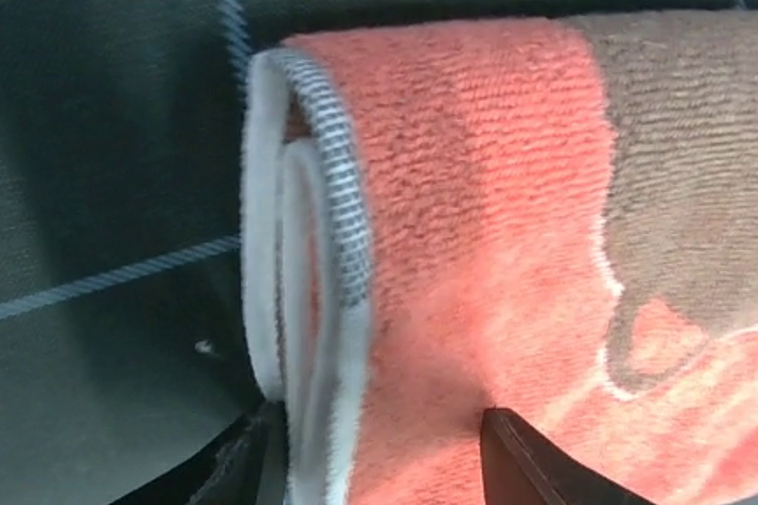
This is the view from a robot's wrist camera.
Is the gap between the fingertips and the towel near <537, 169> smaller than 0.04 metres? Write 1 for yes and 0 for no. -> 0
